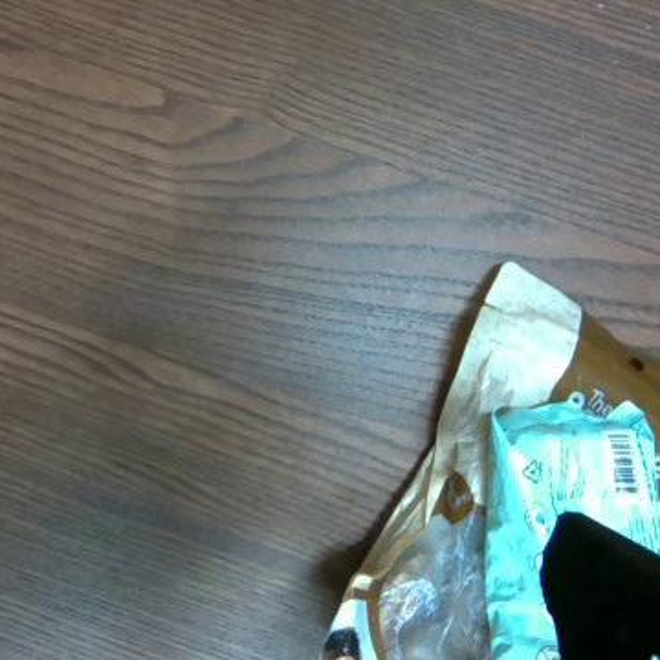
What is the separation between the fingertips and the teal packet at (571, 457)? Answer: 194 mm
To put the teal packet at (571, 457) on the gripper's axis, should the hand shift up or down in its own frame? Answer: down
